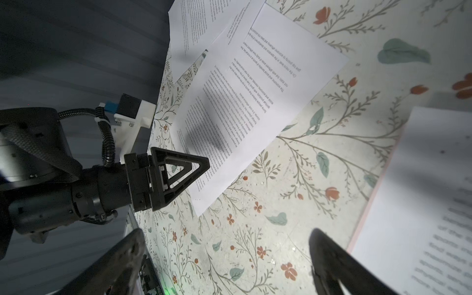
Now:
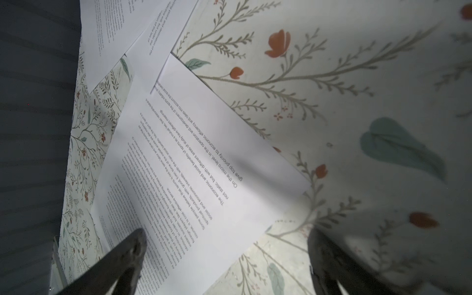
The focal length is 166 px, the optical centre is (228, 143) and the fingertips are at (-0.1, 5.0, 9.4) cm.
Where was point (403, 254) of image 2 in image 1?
[407, 114]
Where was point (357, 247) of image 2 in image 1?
[378, 120]
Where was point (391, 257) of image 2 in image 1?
[401, 118]
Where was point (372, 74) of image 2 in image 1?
[384, 17]
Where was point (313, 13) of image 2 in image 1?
out of view
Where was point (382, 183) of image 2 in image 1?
[393, 76]
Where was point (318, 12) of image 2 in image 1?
out of view
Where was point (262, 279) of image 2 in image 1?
[312, 165]
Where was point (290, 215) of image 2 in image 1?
[332, 114]
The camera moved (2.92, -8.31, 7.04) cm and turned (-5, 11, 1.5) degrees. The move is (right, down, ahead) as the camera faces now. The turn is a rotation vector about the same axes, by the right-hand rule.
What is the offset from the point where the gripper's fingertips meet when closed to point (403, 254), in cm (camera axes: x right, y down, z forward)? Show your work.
Match in image 1: (407, 114)
Lens distortion: small
Without the rotation = (407, 114) rotated by (5, -11, -1.5) degrees = (351, 101)
Disparity in y = 101 − 254 = -153 px
Pixels from centre = 101 − 143 = -42 px
Depth = (focal length × move down − pixels from centre × move ahead) ÷ disparity = (166 × (-8.31) − (-42) × 7.04) ÷ (-153) = (-1379.46 − (-295.68)) ÷ (-153) = -1083.78 ÷ (-153) = 7.1 cm
Right of the camera ≈ 7.5 cm
Down from the camera ≈ 4.4 cm
Offset = (right, down, depth) − fingertips = (7.5, 4.4, 7.1) − (-0.1, 5.0, 9.4) = (7.6, -0.6, -2.3) cm
If I closed now, would that point be between the fingertips? no
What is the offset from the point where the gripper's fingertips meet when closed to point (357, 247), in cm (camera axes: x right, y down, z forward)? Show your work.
Match in image 1: (378, 120)
Lens distortion: small
Without the rotation = (378, 120) rotated by (5, -11, -1.5) degrees = (329, 106)
Disparity in y = 106 − 247 = -141 px
Pixels from centre = 106 − 143 = -37 px
Depth = (focal length × move down − pixels from centre × move ahead) ÷ disparity = (166 × (-8.31) − (-37) × 7.04) ÷ (-141) = (-1379.46 − (-260.48)) ÷ (-141) = -1118.98 ÷ (-141) = 7.9 cm
Right of the camera ≈ 6.2 cm
Down from the camera ≈ 4.7 cm
Offset = (right, down, depth) − fingertips = (6.2, 4.7, 7.9) − (-0.1, 5.0, 9.4) = (6.3, -0.3, -1.5) cm
If I closed now, would that point be between the fingertips? no
